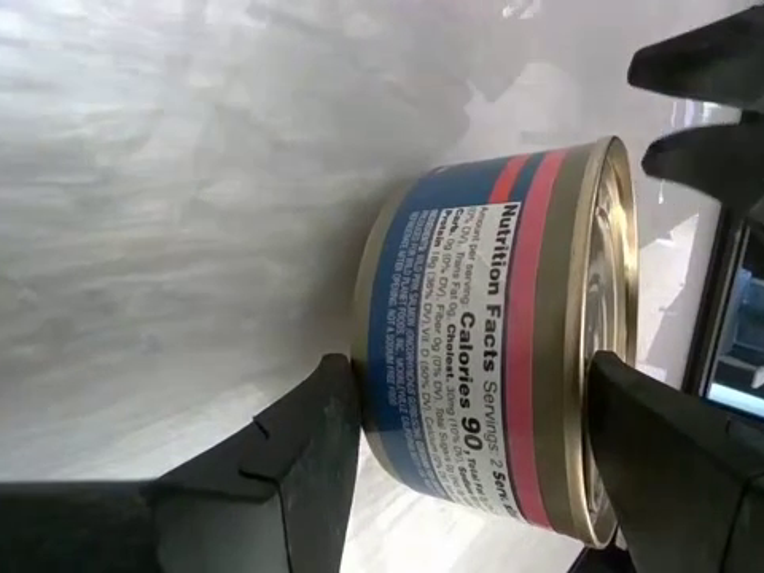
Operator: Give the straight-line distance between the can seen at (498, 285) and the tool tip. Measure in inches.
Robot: 1.0 inches
